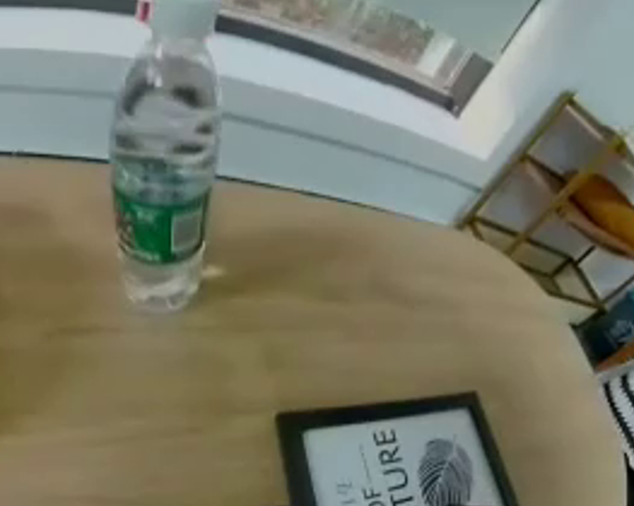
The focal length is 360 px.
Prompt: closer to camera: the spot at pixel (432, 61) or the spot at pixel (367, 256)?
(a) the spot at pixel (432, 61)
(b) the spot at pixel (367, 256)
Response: b

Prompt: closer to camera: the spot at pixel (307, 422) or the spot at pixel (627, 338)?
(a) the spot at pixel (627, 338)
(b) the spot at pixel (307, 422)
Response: b

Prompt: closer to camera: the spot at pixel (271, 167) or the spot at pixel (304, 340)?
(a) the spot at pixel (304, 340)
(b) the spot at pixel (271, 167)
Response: a

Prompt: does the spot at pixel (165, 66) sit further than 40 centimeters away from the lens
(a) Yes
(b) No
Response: b

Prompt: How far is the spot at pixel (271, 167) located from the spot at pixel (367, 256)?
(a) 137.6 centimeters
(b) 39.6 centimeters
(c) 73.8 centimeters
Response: c

